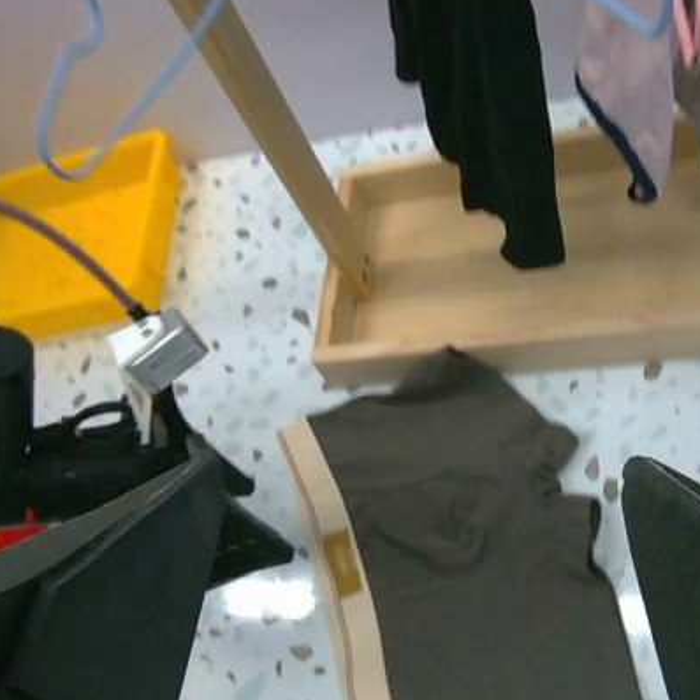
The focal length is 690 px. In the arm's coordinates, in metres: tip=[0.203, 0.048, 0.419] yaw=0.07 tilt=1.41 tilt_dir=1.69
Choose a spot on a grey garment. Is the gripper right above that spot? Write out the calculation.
Grey garment: pixel (505, 644)
Going straight down, the gripper lands at: (589, 692)
Error right in the picture ≈ -0.059 m
Error up in the picture ≈ 0.035 m
Picture right, in the arm's axes = (cos(yaw), sin(yaw)) = (cos(0.07), sin(0.07)) = (0.998, 0.070)
Picture up, in the arm's axes = (-sin(yaw), cos(yaw)) = (-0.070, 0.998)
Move = error right * picture right + error up * picture up = -0.059 * (0.998, 0.070) + 0.035 * (-0.070, 0.998) = (-0.061, 0.031) m
New position = tip + move = (0.203, 0.048) + (-0.061, 0.031) = (0.142, 0.079) m
Distance to move = sqrt((-0.061)^2 + 0.031^2) = 0.068 m
Lined up (within 0.02 m)? 0.068 >= 0.02, so no
